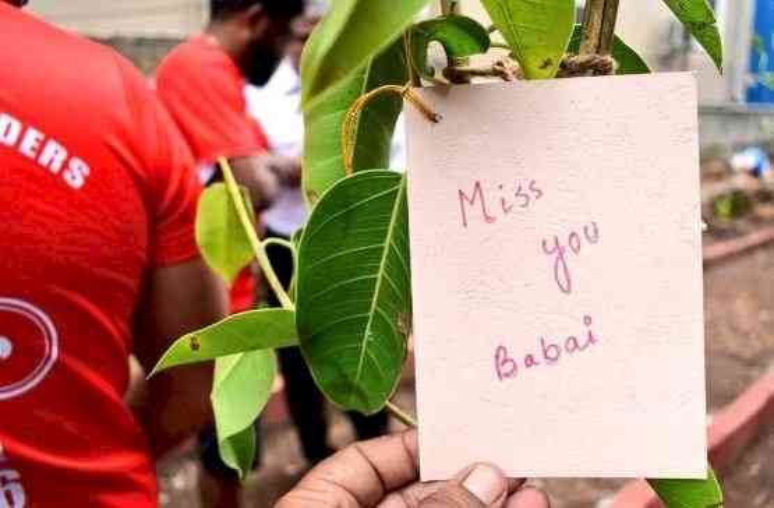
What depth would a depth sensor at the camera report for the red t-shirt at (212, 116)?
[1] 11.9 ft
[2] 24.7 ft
[1] 11.9 ft
